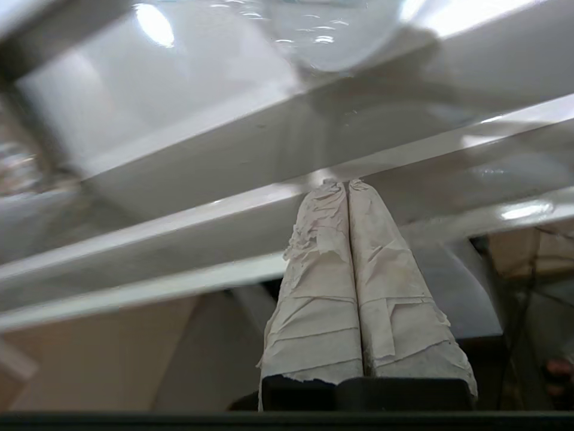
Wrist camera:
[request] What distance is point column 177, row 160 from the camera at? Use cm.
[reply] 46.9 centimetres.
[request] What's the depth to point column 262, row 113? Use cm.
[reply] 39.9 centimetres.
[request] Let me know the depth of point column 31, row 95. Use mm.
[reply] 447 millimetres.
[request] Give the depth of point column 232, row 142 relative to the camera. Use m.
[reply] 0.430 metres.
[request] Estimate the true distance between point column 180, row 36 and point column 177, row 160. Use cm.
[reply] 14.9 centimetres.
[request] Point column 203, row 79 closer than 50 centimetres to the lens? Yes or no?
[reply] Yes.
